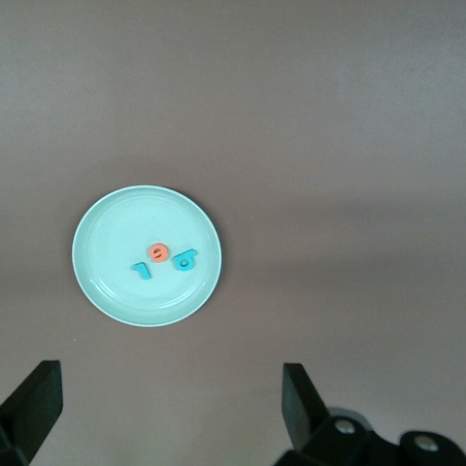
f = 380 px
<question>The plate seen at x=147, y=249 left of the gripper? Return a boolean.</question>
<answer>True</answer>
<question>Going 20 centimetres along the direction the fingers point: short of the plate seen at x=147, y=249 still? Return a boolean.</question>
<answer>True</answer>
